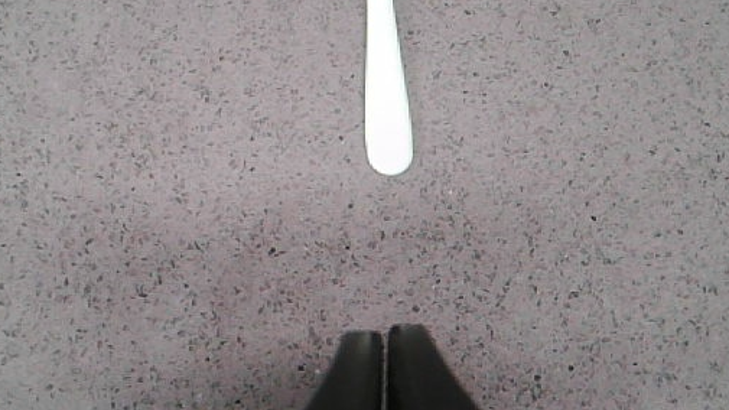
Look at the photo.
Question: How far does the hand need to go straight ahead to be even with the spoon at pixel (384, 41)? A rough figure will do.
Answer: 24 centimeters

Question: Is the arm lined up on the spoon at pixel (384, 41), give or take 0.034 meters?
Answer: Yes

